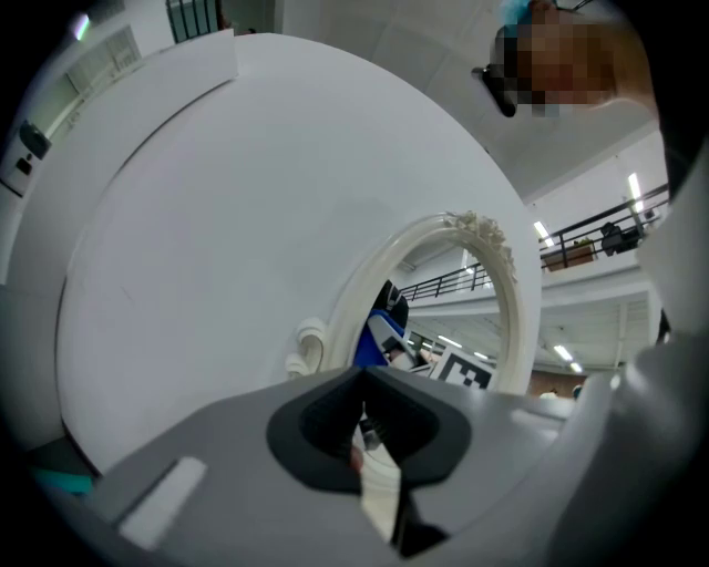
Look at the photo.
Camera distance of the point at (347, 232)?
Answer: 29.9 centimeters.
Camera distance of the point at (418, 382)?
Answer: 8.0 centimeters.
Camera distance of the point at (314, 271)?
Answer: 27.4 centimeters.
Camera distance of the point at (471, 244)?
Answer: 39.0 centimeters.
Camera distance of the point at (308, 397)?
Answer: 6.6 centimeters.
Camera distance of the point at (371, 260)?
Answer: 28.3 centimeters.
